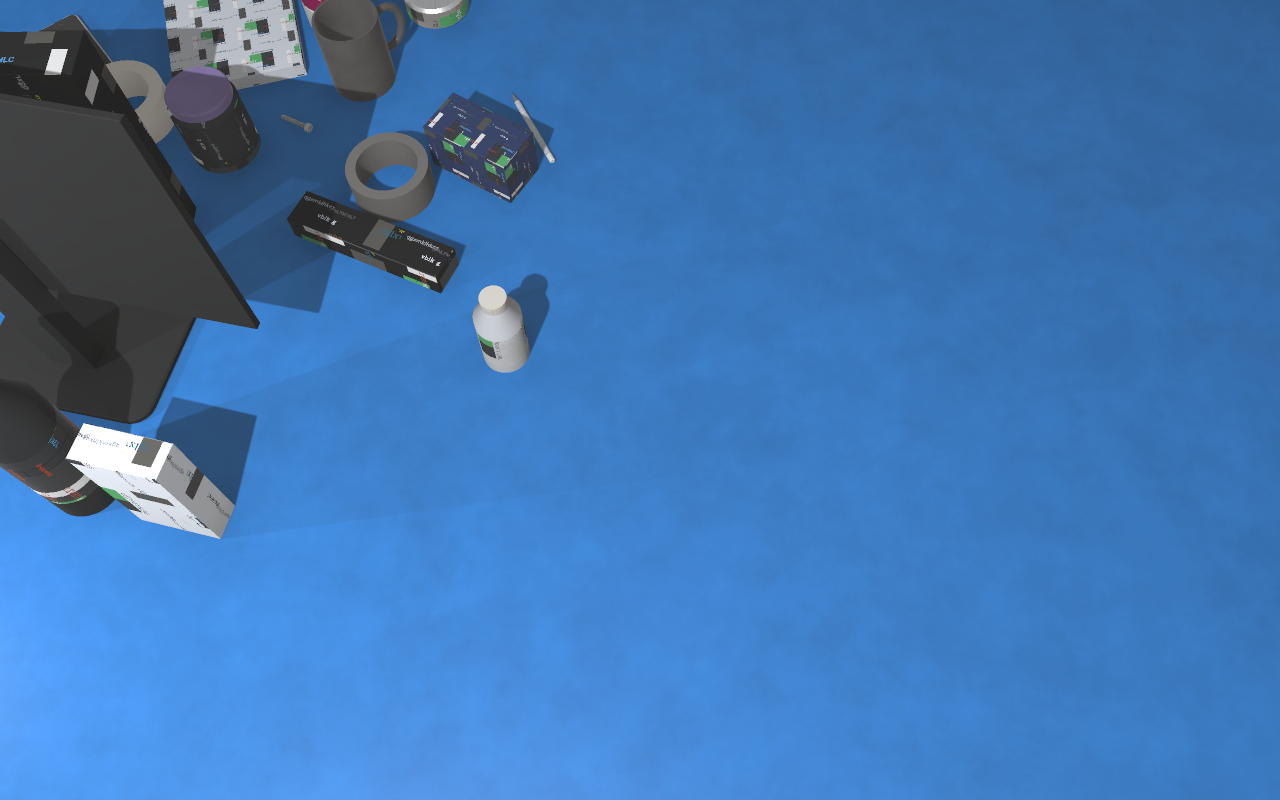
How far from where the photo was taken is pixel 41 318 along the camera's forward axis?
3.790 feet

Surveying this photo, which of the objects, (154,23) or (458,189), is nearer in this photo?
(458,189)

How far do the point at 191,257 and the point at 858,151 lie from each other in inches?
31.95

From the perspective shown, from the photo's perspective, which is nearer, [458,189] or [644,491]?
[644,491]

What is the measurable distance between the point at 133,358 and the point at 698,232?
26.78 inches

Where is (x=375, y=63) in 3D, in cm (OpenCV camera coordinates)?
(-33.7, -42.9, 139.3)

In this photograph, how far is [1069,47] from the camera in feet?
4.80

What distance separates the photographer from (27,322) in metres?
1.17

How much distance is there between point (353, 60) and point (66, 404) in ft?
1.76

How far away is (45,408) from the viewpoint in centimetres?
105.6

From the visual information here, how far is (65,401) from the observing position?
4.067 ft

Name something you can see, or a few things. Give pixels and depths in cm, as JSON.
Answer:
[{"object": "mug", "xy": [362, 56], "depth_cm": 137.0}]

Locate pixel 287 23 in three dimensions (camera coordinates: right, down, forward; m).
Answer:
(-0.475, -0.507, 1.473)

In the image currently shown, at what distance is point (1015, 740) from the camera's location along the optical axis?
107.5cm

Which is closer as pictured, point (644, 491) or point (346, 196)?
point (644, 491)

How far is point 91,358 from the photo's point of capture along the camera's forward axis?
1.25m

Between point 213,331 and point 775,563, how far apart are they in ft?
2.32

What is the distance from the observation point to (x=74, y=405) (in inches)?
48.71
